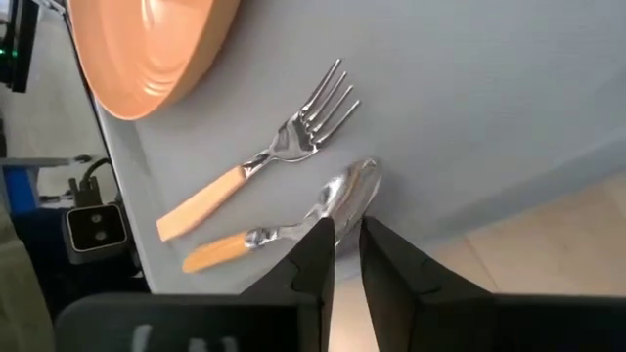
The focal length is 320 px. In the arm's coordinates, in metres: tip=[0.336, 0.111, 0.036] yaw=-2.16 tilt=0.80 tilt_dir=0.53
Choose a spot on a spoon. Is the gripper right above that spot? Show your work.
Spoon: at (348, 192)
Spot straight below the gripper: (401, 218)
Offset right in the picture ~ -0.016 m
Offset up in the picture ~ 0.011 m
Picture right, in the arm's axes = (cos(yaw), sin(yaw)) = (cos(-2.16), sin(-2.16)) = (-0.556, -0.831)
Picture up, in the arm's axes = (-sin(yaw), cos(yaw)) = (0.831, -0.556)
Move = offset right * picture right + offset up * picture up = -0.016 * (-0.556, -0.831) + 0.011 * (0.831, -0.556) = (0.018, 0.007) m
New position = tip + move = (0.336, 0.111) + (0.018, 0.007) = (0.354, 0.118) m
Distance to move = sqrt(0.018**2 + 0.007**2) = 0.019 m
Lined up (within 0.02 m)? 0.019 < 0.02, so yes
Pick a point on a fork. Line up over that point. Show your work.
Fork: at (305, 132)
Spot straight below the gripper: (401, 218)
Offset right in the picture ~ -0.052 m
Offset up in the picture ~ 0.040 m
Picture right, in the arm's axes = (cos(yaw), sin(yaw)) = (cos(-2.16), sin(-2.16)) = (-0.556, -0.831)
Picture up, in the arm's axes = (-sin(yaw), cos(yaw)) = (0.831, -0.556)
Move = offset right * picture right + offset up * picture up = -0.052 * (-0.556, -0.831) + 0.040 * (0.831, -0.556) = (0.062, 0.021) m
New position = tip + move = (0.336, 0.111) + (0.062, 0.021) = (0.398, 0.132) m
Distance to move = sqrt(0.062**2 + 0.021**2) = 0.065 m
Lined up already (within 0.02 m)? 0.065 >= 0.02, so no
